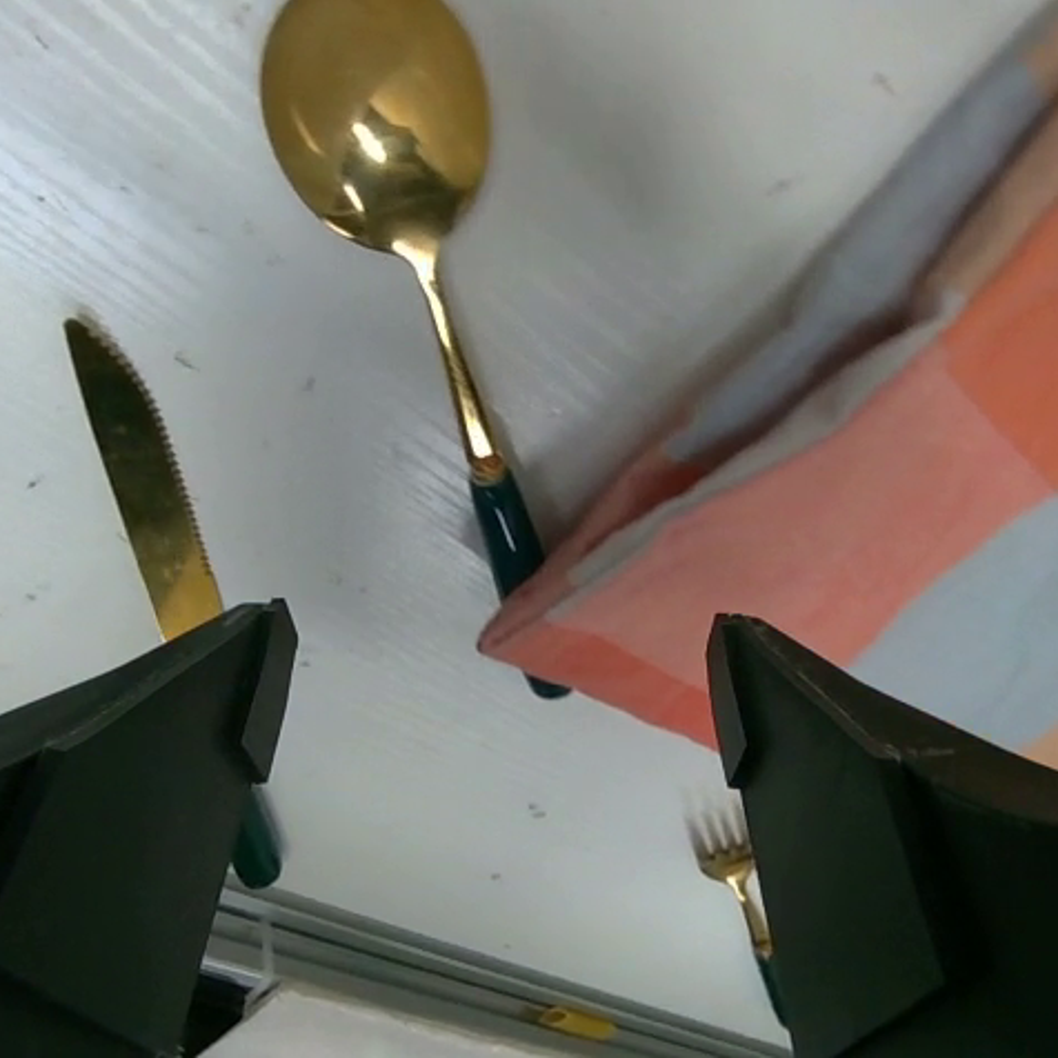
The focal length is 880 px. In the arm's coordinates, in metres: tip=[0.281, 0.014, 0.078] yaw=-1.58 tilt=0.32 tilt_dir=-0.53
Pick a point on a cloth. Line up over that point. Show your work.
Cloth: at (965, 478)
Where the gripper would land: (460, 450)
Offset right in the picture: about 0.131 m
Offset up in the picture: about -0.018 m
Picture right, in the arm's axes = (cos(yaw), sin(yaw)) = (cos(-1.58), sin(-1.58)) = (-0.009, -1.000)
Picture up, in the arm's axes = (-sin(yaw), cos(yaw)) = (1.000, -0.009)
Move = offset right * picture right + offset up * picture up = 0.131 * (-0.009, -1.000) + (-0.018) * (1.000, -0.009) = (-0.019, -0.131) m
New position = tip + move = (0.281, 0.014) + (-0.019, -0.131) = (0.262, -0.117) m
Length of the move = sqrt((-0.019)^2 + (-0.131)^2) = 0.132 m
Lined up before moving (within 0.02 m)? 0.132 >= 0.02, so no
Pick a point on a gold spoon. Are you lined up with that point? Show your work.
Gold spoon: at (374, 81)
Where the gripper would land: (460, 450)
Offset right in the picture: about -0.013 m
Offset up in the picture: about 0.077 m
Picture right, in the arm's axes = (cos(yaw), sin(yaw)) = (cos(-1.58), sin(-1.58)) = (-0.009, -1.000)
Picture up, in the arm's axes = (-sin(yaw), cos(yaw)) = (1.000, -0.009)
Move = offset right * picture right + offset up * picture up = -0.013 * (-0.009, -1.000) + 0.077 * (1.000, -0.009) = (0.077, 0.012) m
New position = tip + move = (0.281, 0.014) + (0.077, 0.012) = (0.358, 0.026) m
Length of the move = sqrt(0.077^2 + 0.012^2) = 0.078 m
Lined up (within 0.02 m)? 0.078 >= 0.02, so no
